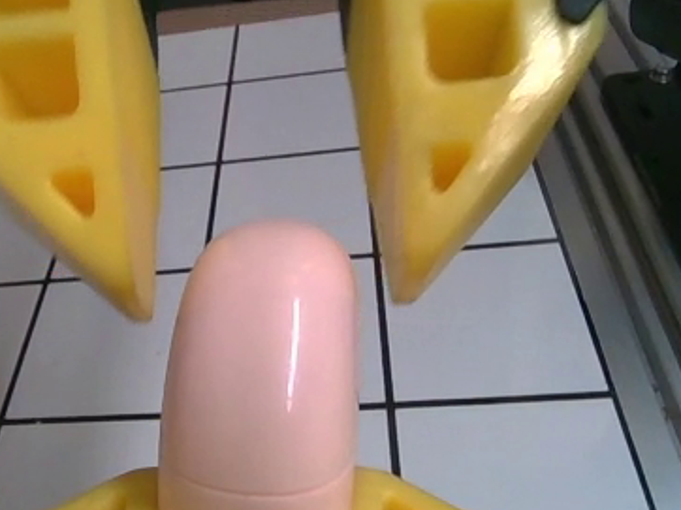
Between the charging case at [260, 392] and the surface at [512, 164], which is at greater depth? The surface at [512, 164]
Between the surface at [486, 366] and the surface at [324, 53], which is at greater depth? The surface at [324, 53]
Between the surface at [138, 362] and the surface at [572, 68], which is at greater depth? The surface at [138, 362]
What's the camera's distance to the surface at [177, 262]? ~44.0 cm
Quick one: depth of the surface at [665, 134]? ~45.1 cm
